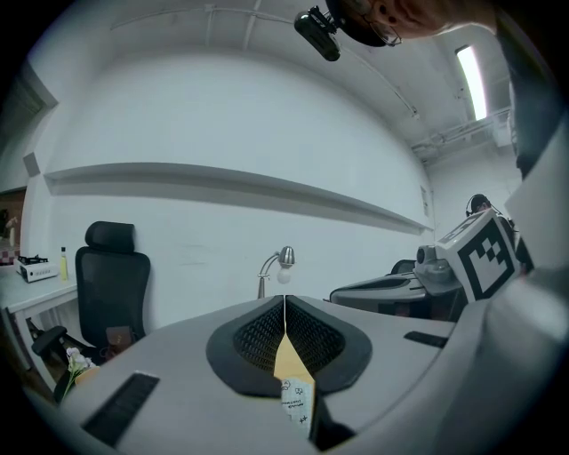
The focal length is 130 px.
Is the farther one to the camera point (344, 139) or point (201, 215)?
point (344, 139)

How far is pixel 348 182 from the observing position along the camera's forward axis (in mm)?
953

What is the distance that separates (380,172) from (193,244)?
1735 mm

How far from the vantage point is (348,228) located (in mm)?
1103

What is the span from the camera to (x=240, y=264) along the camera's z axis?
77.1 cm

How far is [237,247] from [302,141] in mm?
823

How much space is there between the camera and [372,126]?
125.6 centimetres

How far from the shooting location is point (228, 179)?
0.742m

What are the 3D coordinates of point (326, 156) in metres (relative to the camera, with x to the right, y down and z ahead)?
(0.313, -0.529, 0.894)

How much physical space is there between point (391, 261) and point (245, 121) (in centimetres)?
200.9

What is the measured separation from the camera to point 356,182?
38.89 inches

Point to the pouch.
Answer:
(298, 401)

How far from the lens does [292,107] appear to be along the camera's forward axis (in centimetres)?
82.5

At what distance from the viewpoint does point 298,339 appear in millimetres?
84

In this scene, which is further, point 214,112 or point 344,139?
point 344,139

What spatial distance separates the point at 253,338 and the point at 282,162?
0.832m

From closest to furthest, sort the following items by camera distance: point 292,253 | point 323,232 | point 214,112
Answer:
1. point 292,253
2. point 214,112
3. point 323,232

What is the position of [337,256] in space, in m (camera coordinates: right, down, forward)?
(0.433, 0.228, 1.037)
